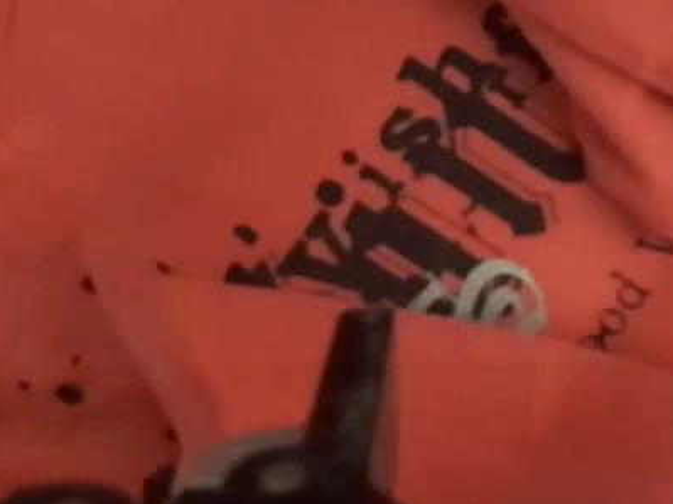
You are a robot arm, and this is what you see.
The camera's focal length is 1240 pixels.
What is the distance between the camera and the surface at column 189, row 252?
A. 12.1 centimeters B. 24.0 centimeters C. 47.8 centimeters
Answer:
B
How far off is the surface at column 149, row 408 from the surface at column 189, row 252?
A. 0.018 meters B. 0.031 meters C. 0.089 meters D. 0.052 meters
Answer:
B
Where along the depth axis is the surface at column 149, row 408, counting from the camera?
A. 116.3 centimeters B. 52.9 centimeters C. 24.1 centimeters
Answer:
C
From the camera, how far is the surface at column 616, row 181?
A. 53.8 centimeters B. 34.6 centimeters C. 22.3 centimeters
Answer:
C
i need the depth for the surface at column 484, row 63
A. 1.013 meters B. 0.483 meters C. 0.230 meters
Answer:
C
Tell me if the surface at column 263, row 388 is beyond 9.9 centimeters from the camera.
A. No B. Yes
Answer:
B
